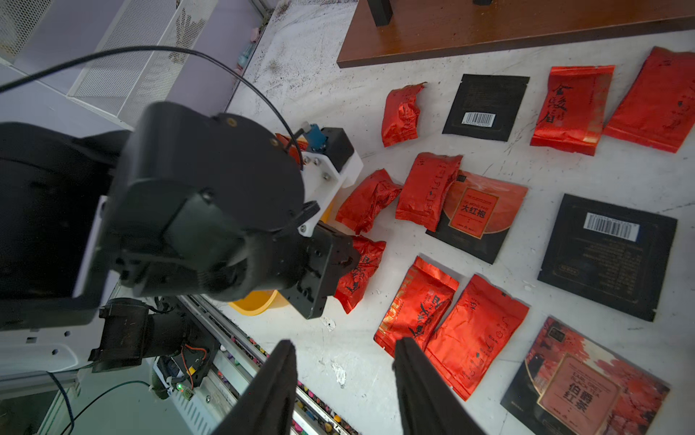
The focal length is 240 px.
Question: hand lined up w/ the small bag near (377, 191) to within 3 cm?
Answer: Nope

Question: How much lateral travel brings the tool tip in line with the crinkled red tea bag near (421, 302)?
Answer: Right by 8.6 cm

Question: tcp to the crinkled red tea bag near (421, 302) along the approach axis, how far
Answer: 14.0 cm

